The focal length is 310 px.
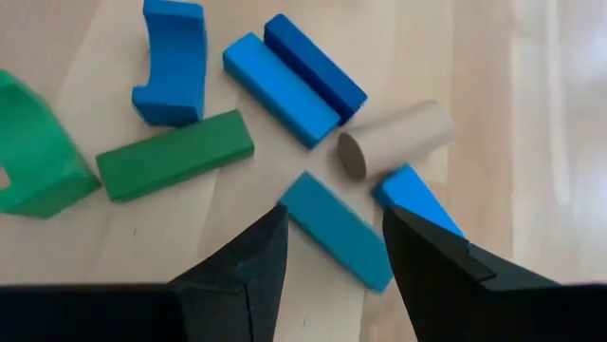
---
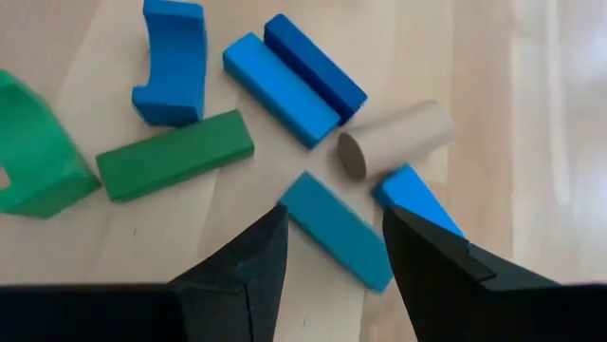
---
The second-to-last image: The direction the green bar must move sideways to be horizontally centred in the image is right.
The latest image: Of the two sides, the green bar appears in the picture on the left.
